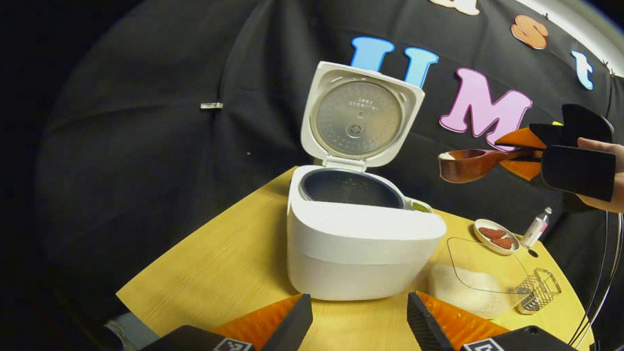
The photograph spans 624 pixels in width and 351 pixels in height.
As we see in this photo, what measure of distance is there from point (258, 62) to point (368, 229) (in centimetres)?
87.3

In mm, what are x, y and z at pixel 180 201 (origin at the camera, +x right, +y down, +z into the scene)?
(-544, 97, 781)

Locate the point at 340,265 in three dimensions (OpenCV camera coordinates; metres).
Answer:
(0.032, 0.127, 0.252)

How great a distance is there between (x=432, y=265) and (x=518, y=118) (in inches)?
29.00

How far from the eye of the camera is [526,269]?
0.358 metres

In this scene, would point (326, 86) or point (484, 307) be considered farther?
point (326, 86)

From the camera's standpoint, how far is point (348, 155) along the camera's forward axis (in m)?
0.498

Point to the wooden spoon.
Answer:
(470, 164)

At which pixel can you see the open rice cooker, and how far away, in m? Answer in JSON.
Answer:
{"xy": [356, 221], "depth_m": 0.251}

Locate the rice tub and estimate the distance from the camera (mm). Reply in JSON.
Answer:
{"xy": [476, 279], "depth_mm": 330}

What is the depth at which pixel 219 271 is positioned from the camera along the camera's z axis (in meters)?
0.334

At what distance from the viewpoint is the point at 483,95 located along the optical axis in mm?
587

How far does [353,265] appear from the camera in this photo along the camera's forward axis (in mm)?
251

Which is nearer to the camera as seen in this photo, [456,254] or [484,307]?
[484,307]

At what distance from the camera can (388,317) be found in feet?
0.901

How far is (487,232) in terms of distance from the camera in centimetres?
55.3

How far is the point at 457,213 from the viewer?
74.5 centimetres

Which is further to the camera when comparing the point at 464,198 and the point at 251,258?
the point at 464,198

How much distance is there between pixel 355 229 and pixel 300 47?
836 mm

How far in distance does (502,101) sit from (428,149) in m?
0.391
